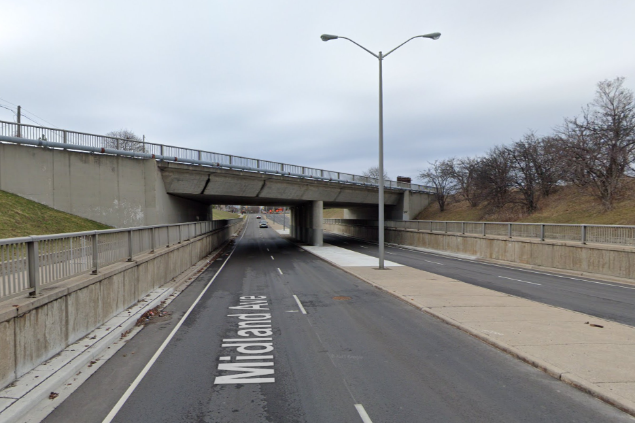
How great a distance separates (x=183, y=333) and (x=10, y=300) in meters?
3.78

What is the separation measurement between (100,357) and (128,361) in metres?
0.59

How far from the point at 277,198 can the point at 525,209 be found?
24.2 meters

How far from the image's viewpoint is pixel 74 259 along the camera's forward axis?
7.80 metres

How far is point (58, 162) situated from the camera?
804 inches

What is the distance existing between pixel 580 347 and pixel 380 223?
12.4m

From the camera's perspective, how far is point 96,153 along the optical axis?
856 inches

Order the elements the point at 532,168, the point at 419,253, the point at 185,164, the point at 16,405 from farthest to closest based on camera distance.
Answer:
the point at 532,168, the point at 419,253, the point at 185,164, the point at 16,405

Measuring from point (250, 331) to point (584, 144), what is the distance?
1375 inches

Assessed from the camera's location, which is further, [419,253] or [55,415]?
[419,253]

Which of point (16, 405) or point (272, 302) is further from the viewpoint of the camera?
point (272, 302)

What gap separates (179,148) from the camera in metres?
26.0

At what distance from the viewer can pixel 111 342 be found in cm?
786

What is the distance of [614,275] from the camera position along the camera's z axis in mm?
18062

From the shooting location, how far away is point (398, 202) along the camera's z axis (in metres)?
50.3

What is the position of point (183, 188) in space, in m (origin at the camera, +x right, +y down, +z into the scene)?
(-9.45, -1.65, 26.91)

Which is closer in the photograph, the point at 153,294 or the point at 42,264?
the point at 42,264

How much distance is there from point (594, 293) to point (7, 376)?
1663cm

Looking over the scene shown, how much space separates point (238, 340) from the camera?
840cm

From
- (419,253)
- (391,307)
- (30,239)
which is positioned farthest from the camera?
(419,253)

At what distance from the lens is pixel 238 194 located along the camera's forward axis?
31920 mm

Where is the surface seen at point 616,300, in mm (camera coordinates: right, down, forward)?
(9493, 2819, 12966)

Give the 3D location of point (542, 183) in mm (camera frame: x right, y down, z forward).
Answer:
(22133, -2733, 39481)
